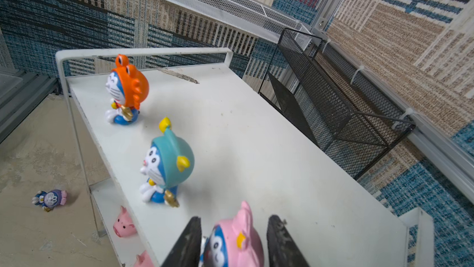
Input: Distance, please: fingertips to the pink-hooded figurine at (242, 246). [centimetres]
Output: About 2.0cm
